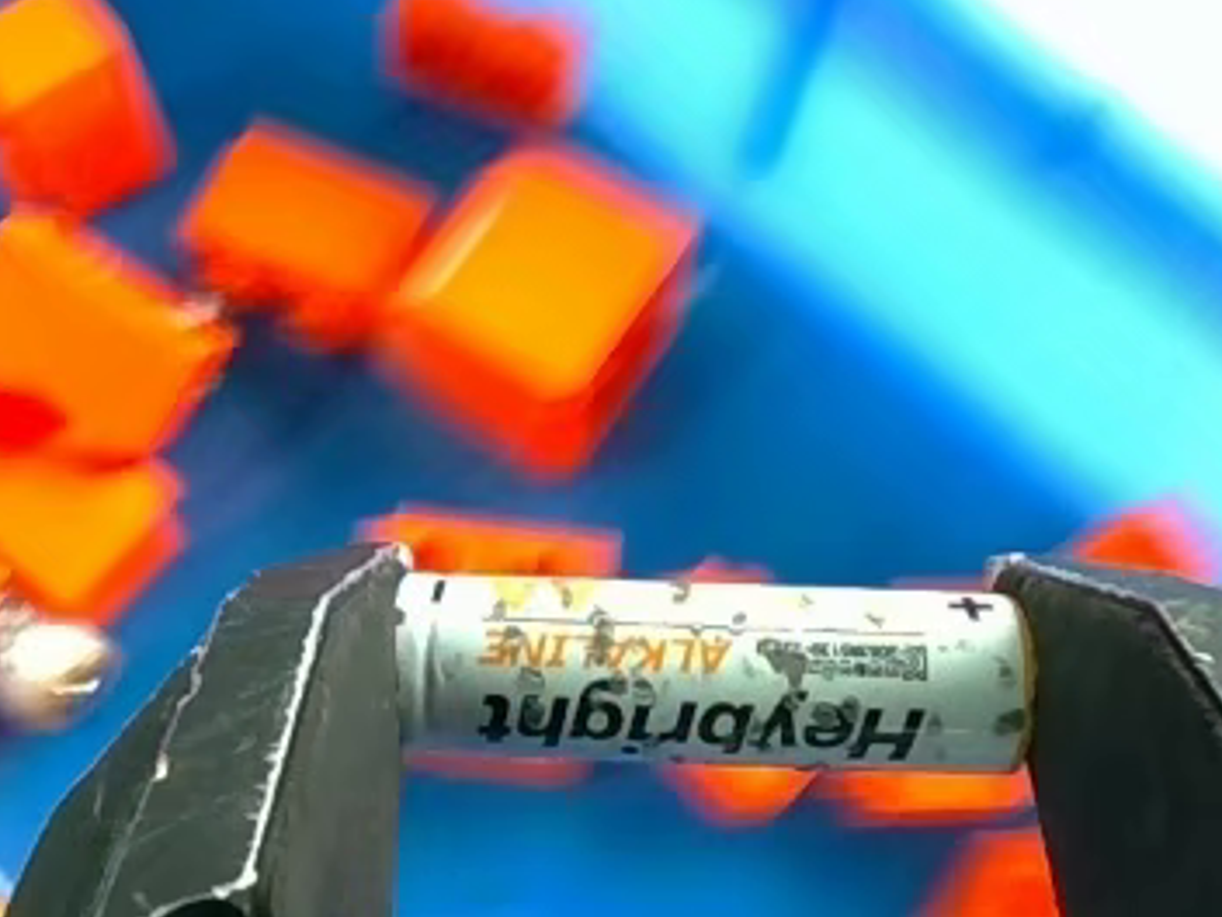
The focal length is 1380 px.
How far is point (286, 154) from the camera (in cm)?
19.3
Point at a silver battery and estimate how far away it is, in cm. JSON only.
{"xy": [709, 679], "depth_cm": 10.2}
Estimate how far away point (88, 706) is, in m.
0.181
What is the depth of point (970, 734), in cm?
10.2
